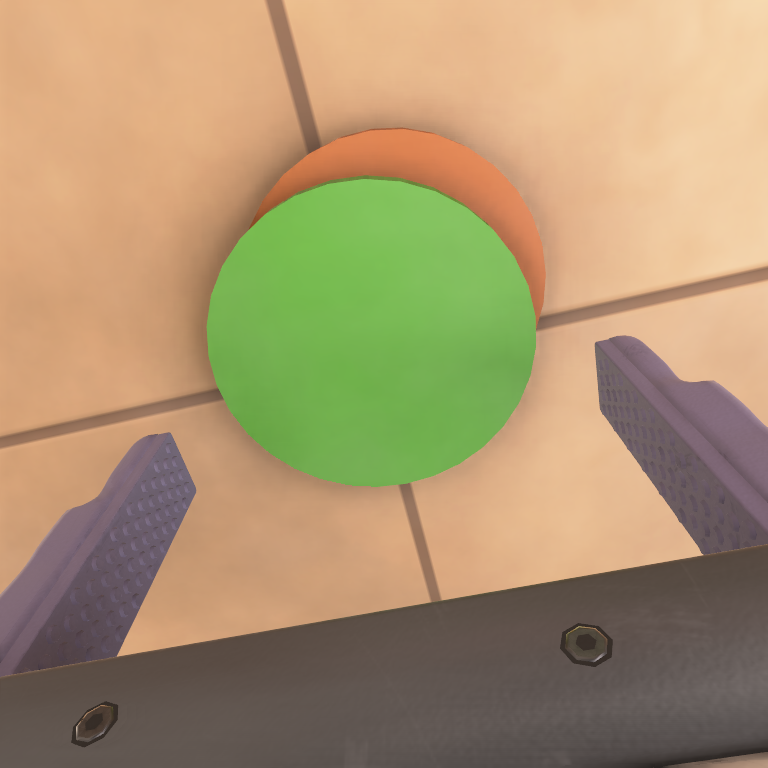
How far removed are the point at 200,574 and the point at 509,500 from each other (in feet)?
0.421

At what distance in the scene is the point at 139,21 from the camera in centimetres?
15.3

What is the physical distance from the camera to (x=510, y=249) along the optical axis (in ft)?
0.544

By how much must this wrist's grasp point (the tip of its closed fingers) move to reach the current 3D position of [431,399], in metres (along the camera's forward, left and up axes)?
(0.024, -0.015, 0.005)

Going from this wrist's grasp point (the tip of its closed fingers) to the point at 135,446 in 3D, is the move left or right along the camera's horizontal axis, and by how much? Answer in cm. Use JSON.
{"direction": "left", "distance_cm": 6.4}

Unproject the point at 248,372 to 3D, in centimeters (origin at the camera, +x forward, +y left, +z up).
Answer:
(17.2, 4.0, 0.3)

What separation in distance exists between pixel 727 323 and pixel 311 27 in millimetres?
156

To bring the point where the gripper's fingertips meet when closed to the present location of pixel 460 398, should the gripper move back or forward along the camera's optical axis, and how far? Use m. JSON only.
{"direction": "forward", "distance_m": 0.024}

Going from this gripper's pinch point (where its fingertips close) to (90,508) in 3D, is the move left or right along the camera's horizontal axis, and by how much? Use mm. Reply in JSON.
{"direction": "left", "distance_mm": 63}

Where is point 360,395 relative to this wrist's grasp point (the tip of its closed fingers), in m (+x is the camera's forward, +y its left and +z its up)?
(0.023, 0.007, 0.006)

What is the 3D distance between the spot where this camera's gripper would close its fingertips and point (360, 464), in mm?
39

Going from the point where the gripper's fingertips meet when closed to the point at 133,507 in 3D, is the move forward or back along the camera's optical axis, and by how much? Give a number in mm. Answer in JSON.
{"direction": "back", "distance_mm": 25}

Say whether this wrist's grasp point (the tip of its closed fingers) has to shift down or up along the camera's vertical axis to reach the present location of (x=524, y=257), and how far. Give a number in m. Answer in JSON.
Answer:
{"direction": "up", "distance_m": 0.046}

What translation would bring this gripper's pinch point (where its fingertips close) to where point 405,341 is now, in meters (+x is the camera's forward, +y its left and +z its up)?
(0.016, -0.006, 0.022)

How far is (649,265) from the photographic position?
7.17 inches

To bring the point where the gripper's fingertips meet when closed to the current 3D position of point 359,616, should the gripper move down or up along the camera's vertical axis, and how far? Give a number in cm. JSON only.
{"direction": "down", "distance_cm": 1.6}

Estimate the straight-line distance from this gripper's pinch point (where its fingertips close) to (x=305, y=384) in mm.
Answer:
33

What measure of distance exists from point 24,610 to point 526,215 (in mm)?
147

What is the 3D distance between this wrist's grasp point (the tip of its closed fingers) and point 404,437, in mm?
31

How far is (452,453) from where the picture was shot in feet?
0.606
